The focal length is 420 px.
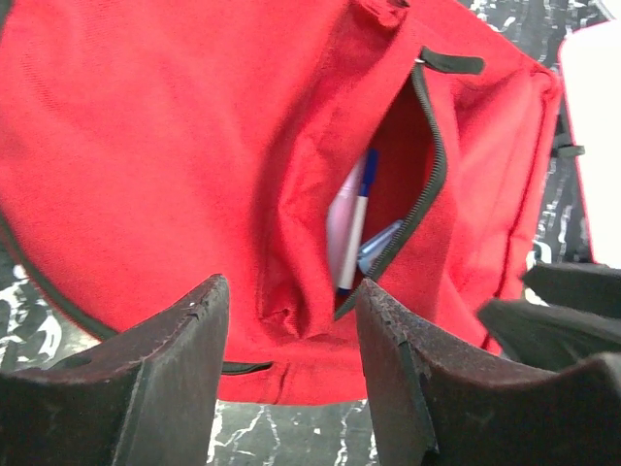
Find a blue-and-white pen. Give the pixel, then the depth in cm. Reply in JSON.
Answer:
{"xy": [357, 218], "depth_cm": 26.3}

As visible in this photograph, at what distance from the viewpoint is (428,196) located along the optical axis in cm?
22.2

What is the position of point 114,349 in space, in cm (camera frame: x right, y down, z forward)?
(-3.9, 2.3, 8.1)

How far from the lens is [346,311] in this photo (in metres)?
0.255

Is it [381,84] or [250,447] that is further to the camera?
[250,447]

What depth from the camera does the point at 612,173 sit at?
518 mm

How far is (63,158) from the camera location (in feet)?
0.701

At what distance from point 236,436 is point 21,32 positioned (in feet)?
0.998

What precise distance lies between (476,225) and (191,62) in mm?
243

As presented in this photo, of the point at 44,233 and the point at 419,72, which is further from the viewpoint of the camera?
the point at 419,72

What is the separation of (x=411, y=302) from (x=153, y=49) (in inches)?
8.23

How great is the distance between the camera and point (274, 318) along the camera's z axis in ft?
0.901

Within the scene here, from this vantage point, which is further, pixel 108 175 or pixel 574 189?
pixel 574 189

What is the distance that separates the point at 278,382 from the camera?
0.977ft

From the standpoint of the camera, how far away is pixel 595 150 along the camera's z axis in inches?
20.44

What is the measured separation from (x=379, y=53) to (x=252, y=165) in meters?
0.104

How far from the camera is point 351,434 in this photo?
0.392m

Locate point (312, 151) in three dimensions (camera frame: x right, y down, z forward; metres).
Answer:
(0.001, -0.051, 0.263)
